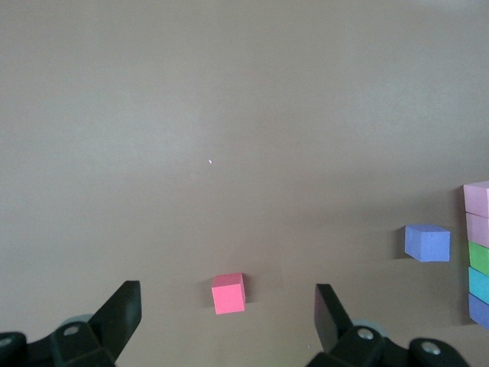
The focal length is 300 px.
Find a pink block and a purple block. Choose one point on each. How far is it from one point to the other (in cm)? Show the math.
Pink block: pixel (228, 287), depth ≈ 60.4 cm
Purple block: pixel (426, 244), depth ≈ 58.8 cm
Difference across the image ≈ 40.9 cm
Depth difference = 60.4 - 58.8 = 1.6 cm
Straight-line distance = sqrt(difference across the image^2 + depth difference^2) = sqrt(40.9^2 + 1.6^2) = 40.9 cm
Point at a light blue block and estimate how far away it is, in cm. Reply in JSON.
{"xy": [477, 280], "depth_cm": 63.3}
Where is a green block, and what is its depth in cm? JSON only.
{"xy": [477, 252], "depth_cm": 62.0}
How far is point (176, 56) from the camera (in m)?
0.605
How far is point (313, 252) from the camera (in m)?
0.654
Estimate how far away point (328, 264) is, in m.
0.658
